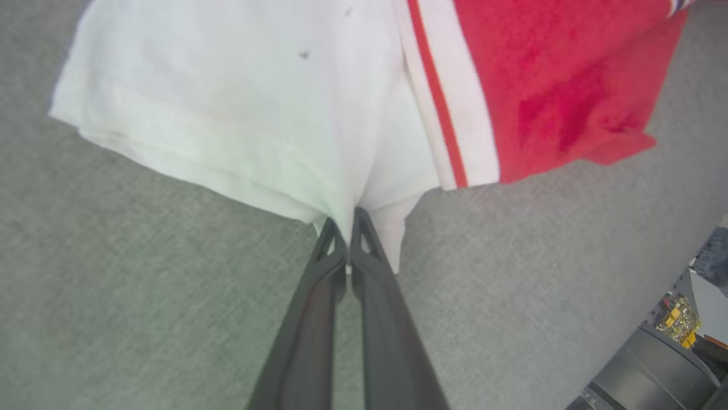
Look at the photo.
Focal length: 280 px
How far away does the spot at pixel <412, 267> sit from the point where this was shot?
110 millimetres.
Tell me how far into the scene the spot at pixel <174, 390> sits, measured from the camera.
102 millimetres.
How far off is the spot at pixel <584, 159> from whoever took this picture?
112 millimetres.
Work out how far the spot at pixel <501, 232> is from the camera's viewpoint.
114 millimetres.
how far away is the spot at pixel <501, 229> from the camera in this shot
113 millimetres.
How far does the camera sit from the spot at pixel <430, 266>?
111 millimetres.
